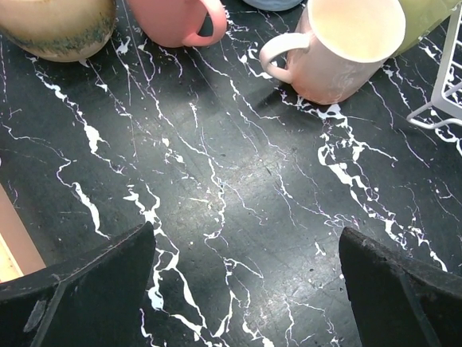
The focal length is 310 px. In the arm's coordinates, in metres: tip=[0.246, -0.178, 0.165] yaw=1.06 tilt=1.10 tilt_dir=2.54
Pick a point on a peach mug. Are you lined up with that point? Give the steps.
Peach mug: pixel (344, 39)
Where the gripper would land if lowered vertically: (219, 247)
Offset right in the image ≈ 0.105 m
Offset up in the image ≈ 0.187 m
Image right, in the arm's axes = (cos(yaw), sin(yaw)) = (cos(1.06), sin(1.06)) = (0.489, 0.872)
Image up, in the arm's axes = (-sin(yaw), cos(yaw)) = (-0.872, 0.489)
Move = offset right × image right + offset up × image up = 0.105 × (0.489, 0.872) + 0.187 × (-0.872, 0.489) = (-0.112, 0.183) m
Target = tip + move = (0.246, -0.178) + (-0.112, 0.183) = (0.134, 0.005) m
Length of the move = √((-0.112)² + 0.183²) = 0.215 m
Lined up (within 0.02 m)? 0.215 ≥ 0.02, so no
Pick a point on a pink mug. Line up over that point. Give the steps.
Pink mug: pixel (172, 23)
Where the gripper would land if lowered vertically: (219, 247)
Offset right in the image ≈ -0.052 m
Offset up in the image ≈ 0.195 m
Image right, in the arm's axes = (cos(yaw), sin(yaw)) = (cos(1.06), sin(1.06)) = (0.489, 0.872)
Image up, in the arm's axes = (-sin(yaw), cos(yaw)) = (-0.872, 0.489)
Move = offset right × image right + offset up × image up = -0.052 × (0.489, 0.872) + 0.195 × (-0.872, 0.489) = (-0.195, 0.050) m
Target = tip + move = (0.246, -0.178) + (-0.195, 0.050) = (0.051, -0.128) m
Length of the move = √((-0.195)² + 0.050²) = 0.201 m
Lined up to begin with (within 0.02 m)? 0.201 ≥ 0.02, so no
